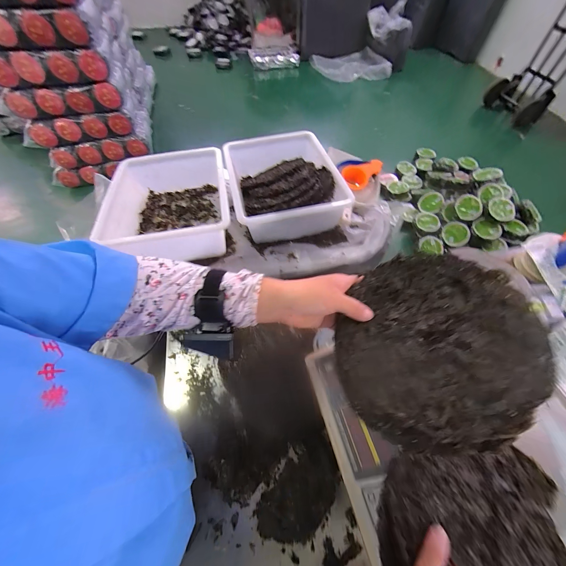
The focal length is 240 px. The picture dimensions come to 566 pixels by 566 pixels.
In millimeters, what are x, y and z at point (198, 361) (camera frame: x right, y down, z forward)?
(-228, 213, 662)

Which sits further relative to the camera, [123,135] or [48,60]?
[123,135]

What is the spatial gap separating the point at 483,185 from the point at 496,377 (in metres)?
2.094

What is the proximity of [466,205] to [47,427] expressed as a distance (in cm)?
218.5

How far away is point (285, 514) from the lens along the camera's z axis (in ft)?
1.602

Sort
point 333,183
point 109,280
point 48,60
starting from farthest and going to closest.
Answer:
point 48,60, point 333,183, point 109,280

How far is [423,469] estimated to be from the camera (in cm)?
27.7

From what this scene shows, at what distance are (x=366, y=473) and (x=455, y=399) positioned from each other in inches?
8.46

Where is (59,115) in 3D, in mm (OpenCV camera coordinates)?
(-1594, -1194, 1744)

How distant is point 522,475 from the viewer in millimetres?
285

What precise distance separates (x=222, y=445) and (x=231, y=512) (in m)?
0.119

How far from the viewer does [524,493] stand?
0.274 metres

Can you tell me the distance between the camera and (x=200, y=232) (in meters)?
0.516

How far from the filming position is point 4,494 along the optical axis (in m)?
0.148

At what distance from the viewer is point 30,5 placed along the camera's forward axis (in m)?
1.396

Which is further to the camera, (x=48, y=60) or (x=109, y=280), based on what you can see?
(x=48, y=60)

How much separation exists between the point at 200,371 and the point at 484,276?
632 mm

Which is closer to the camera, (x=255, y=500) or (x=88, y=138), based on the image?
(x=255, y=500)

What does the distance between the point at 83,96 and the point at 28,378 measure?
2369mm

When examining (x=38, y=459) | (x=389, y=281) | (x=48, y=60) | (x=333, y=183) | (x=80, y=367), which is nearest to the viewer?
(x=38, y=459)

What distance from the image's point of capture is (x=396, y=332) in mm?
281

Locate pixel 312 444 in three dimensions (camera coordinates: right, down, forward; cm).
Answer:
(6.6, 36.6, 55.2)

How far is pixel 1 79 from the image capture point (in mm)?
1510
